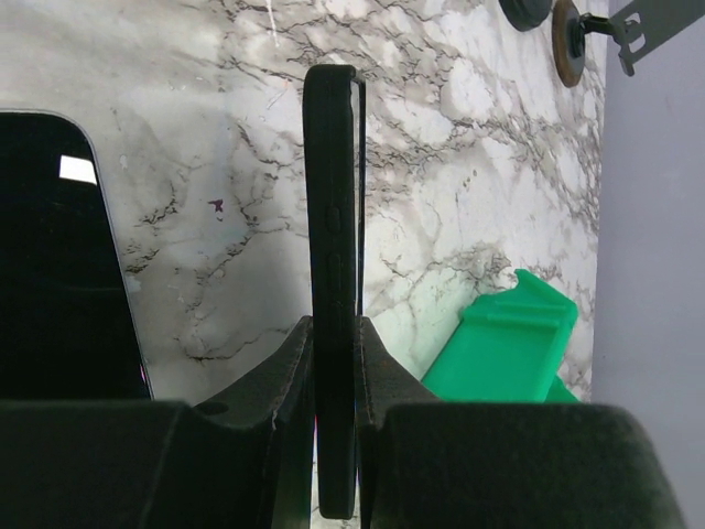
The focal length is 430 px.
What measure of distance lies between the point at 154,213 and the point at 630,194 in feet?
2.15

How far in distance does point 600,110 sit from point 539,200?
276 millimetres

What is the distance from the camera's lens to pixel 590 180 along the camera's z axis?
575 mm

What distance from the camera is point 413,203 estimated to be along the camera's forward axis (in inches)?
11.02

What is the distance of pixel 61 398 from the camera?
0.13 meters

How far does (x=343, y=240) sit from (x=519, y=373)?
19.1 cm

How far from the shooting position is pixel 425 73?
0.29 meters

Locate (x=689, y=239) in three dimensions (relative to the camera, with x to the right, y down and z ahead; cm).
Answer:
(44.2, -4.0, 56.7)

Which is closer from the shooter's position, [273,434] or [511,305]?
[273,434]

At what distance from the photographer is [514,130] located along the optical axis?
393 mm

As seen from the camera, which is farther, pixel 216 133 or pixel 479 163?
pixel 479 163

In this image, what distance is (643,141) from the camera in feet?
1.98

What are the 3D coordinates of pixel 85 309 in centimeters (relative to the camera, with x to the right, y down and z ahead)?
(-8.6, 1.2, 13.6)

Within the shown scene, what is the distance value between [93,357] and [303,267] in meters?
0.10

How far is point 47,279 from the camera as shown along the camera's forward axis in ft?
0.42

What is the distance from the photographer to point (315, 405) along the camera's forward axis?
0.12m

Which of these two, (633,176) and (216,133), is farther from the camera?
(633,176)

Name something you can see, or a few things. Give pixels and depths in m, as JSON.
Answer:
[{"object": "black phone", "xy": [331, 198], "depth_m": 0.104}]
